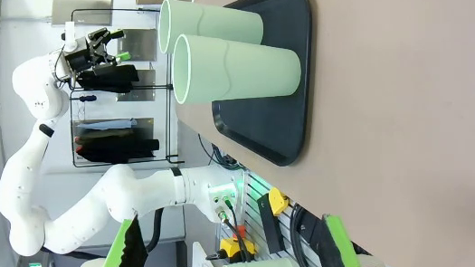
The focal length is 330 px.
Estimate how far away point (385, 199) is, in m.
0.304
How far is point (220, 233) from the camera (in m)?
1.062
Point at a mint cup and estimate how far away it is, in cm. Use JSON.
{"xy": [181, 16], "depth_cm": 45.2}
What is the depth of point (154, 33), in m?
3.995
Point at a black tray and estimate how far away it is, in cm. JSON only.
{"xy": [268, 125], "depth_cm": 52.1}
